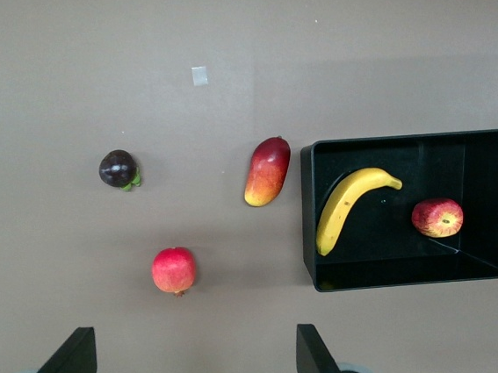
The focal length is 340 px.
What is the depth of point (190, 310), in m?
0.65
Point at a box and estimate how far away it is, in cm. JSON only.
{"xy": [379, 251], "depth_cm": 64.1}
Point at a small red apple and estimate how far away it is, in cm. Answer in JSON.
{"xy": [436, 216], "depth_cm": 57.2}
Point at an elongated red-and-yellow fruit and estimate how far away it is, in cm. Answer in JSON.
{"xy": [272, 154], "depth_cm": 55.5}
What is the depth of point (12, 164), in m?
0.59
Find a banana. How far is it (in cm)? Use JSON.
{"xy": [366, 179], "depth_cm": 57.8}
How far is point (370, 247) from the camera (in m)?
0.64
